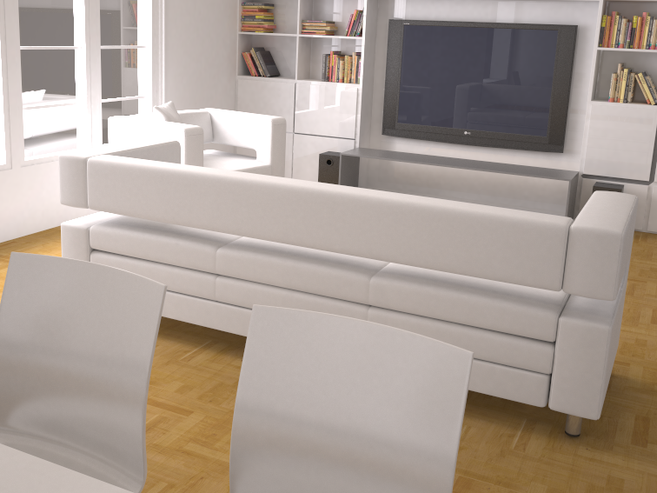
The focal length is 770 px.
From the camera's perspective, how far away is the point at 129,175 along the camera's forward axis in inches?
141

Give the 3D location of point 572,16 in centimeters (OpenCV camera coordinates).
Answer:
(204, -192, 644)

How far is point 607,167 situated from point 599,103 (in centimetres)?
53

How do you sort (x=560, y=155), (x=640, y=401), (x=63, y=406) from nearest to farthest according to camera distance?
1. (x=63, y=406)
2. (x=640, y=401)
3. (x=560, y=155)

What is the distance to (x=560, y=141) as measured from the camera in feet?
21.8

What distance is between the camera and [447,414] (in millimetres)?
1469

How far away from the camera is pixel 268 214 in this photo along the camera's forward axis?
3.31 metres

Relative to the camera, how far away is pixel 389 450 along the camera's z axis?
1.52 metres

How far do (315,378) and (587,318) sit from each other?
162cm

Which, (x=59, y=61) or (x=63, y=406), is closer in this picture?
(x=63, y=406)

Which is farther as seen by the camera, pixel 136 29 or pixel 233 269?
pixel 136 29

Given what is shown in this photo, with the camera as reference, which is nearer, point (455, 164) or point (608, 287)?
point (608, 287)

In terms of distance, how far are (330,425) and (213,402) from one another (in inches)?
66.4

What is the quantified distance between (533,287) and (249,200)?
1233 mm

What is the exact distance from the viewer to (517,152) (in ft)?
22.6

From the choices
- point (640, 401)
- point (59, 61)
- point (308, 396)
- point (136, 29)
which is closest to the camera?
point (308, 396)

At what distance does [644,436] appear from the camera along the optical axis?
3105 mm

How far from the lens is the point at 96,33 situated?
5671 millimetres

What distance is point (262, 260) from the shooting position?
11.1 feet

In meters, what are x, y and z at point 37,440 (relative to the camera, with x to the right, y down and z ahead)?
(-0.73, 0.48, 1.93)

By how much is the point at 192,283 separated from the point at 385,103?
4.10 metres

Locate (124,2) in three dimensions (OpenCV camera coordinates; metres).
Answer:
(-1.62, -1.94, 5.97)

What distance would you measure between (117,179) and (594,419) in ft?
7.58
